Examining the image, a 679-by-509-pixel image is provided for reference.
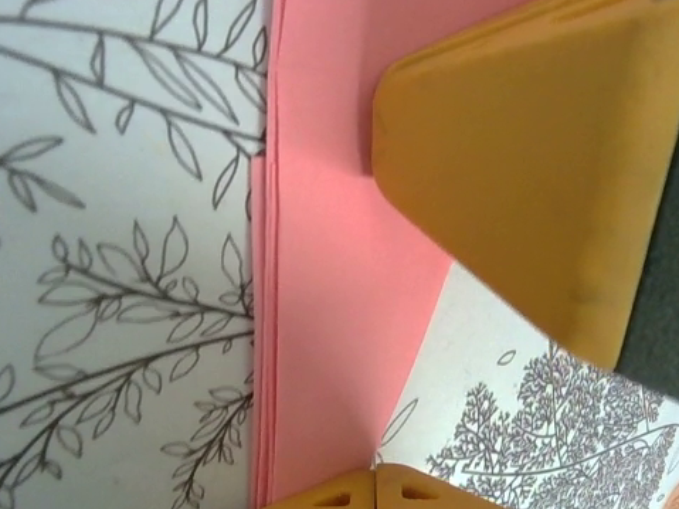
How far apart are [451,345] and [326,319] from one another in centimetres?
3.0

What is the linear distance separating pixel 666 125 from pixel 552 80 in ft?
0.035

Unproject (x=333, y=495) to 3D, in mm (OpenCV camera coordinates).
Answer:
(-1, 35, 79)

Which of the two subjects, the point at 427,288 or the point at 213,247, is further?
the point at 427,288

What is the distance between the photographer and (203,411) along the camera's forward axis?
0.071m

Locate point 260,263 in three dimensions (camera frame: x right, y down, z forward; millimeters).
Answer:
(-10, 1, 72)

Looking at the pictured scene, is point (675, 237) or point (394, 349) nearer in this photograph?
point (675, 237)

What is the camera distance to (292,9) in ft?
0.222

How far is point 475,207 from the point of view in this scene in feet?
0.202

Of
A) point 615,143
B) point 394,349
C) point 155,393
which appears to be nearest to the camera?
point 615,143

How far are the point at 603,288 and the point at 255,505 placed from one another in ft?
0.184

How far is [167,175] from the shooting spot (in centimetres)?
6.3

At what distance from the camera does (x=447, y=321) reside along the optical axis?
0.097 metres

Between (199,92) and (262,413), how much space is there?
0.138 ft

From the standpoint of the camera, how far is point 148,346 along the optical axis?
0.065 m

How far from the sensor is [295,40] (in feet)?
0.226

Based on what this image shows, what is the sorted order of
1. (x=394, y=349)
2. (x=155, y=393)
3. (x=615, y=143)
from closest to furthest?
(x=615, y=143) → (x=155, y=393) → (x=394, y=349)

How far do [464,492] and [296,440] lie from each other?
2.5cm

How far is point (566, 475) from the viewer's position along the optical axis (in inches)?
5.45

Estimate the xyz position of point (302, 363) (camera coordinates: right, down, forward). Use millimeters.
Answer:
(-5, 15, 79)

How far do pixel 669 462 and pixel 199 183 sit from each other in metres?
0.197

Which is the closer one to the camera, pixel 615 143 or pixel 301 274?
pixel 615 143

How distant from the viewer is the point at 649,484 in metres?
0.178
